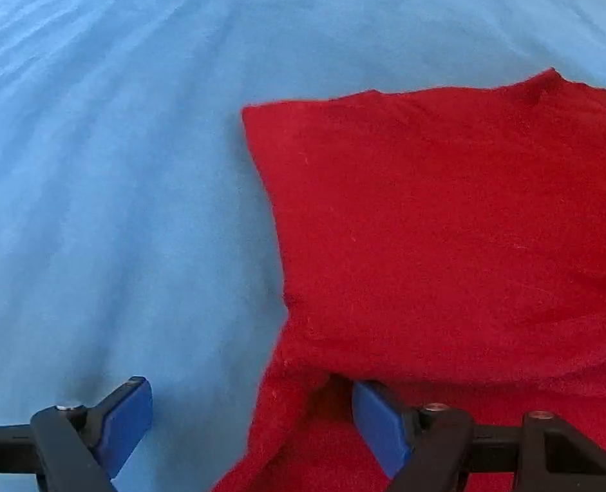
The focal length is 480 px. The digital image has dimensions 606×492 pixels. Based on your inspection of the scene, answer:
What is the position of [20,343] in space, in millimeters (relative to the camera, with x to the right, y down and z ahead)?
(-101, 34, 149)

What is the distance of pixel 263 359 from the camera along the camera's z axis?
0.157 m

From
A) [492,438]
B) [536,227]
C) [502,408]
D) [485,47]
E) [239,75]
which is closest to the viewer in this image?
[492,438]

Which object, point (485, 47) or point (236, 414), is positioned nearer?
point (236, 414)

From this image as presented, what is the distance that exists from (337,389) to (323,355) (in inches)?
0.55

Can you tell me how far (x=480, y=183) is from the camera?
0.199 m

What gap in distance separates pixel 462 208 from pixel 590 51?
1.028 feet

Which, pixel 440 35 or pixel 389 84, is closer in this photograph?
pixel 389 84

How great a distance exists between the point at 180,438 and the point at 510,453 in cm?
9.6

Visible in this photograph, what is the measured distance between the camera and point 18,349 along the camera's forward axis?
14.7 cm

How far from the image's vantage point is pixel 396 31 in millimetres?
322

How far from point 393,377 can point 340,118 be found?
133 mm

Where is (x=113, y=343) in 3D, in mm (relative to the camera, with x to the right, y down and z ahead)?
(-65, 33, 154)

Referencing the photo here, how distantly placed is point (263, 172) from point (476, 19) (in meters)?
0.283

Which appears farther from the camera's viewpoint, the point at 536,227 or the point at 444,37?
the point at 444,37

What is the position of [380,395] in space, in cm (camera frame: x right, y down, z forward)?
(2.1, 3.8, 12.0)

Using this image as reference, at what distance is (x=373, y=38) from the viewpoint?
0.311m

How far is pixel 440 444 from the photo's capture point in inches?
3.32

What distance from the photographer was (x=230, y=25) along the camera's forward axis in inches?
12.18

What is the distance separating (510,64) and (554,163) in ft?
0.433

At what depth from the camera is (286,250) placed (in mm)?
170

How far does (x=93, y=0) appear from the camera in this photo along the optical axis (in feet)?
1.119

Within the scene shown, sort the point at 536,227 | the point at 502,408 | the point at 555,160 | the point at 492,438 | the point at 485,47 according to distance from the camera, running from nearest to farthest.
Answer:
the point at 492,438
the point at 502,408
the point at 536,227
the point at 555,160
the point at 485,47
